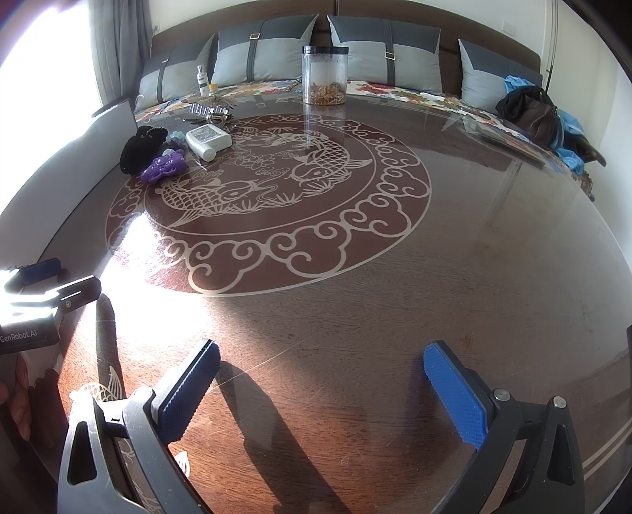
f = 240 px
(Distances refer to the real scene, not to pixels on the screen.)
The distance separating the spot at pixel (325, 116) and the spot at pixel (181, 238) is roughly 29 cm.
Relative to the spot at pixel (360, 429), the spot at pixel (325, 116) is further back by 23 cm.
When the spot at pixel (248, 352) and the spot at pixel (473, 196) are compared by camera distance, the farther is the spot at pixel (473, 196).
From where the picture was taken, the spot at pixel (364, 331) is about 12 cm away.
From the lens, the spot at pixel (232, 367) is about 11 cm away.
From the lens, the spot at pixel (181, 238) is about 16 cm away.
